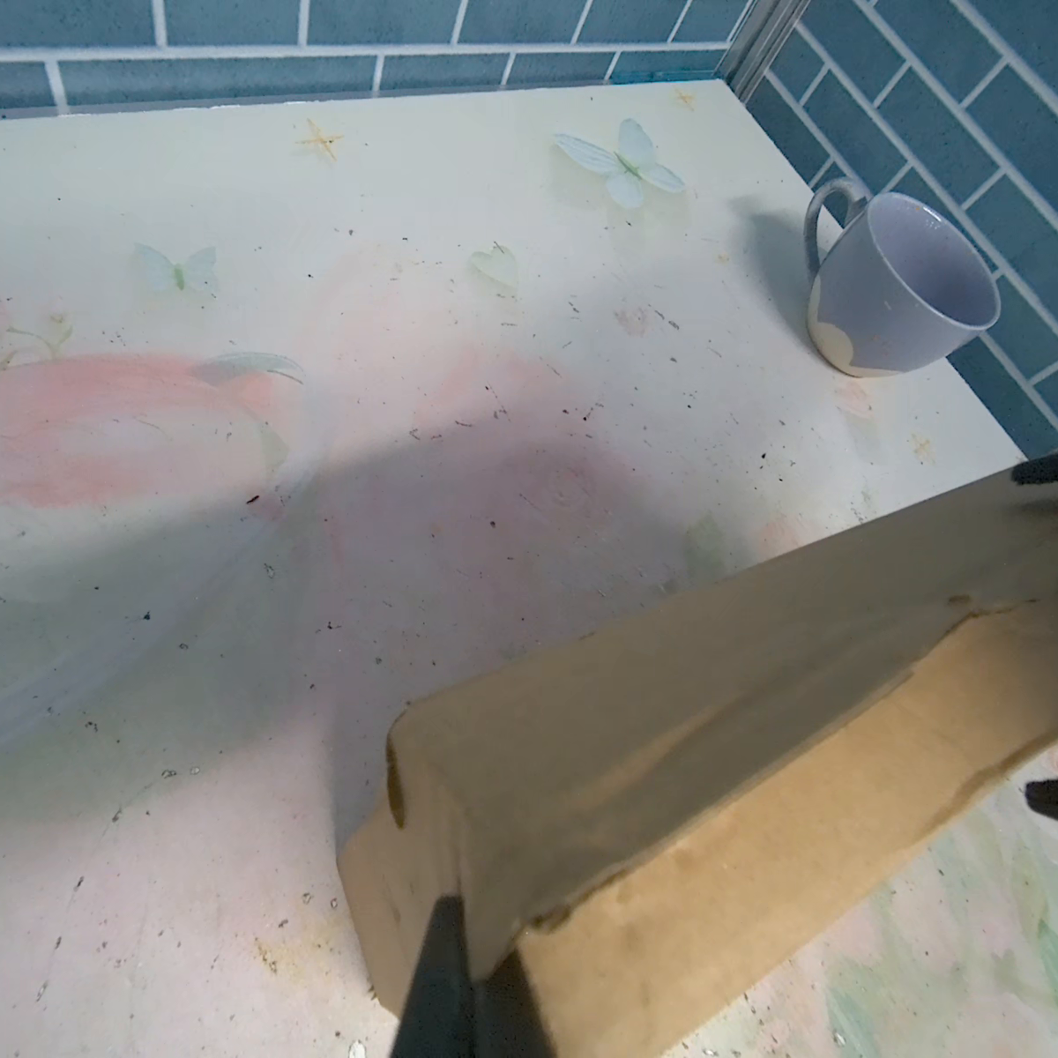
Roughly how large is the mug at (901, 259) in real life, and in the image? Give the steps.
Actual size ≈ 12.4 cm
Endpoints: (899, 194), (905, 371)
Size in pixels = sqrt((905 - 899)^2 + (371 - 194)^2) = 177 px
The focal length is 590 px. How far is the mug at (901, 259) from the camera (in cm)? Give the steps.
Depth = focal length * actual size / size in pixels = 590 * 12.4 / 177 = 41.3 cm
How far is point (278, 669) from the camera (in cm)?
26.1
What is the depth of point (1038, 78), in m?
0.479
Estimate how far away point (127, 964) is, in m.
0.209
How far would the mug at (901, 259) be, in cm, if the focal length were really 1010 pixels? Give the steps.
Depth = focal length * actual size / size in pixels = 1010 * 12.4 / 177 = 70.8 cm
